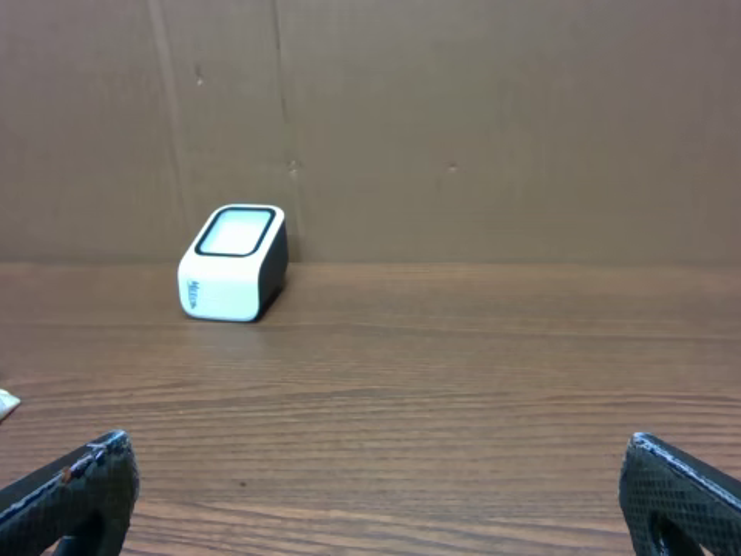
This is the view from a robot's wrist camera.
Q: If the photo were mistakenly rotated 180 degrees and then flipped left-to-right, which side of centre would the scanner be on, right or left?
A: left
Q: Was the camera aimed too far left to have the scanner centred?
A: no
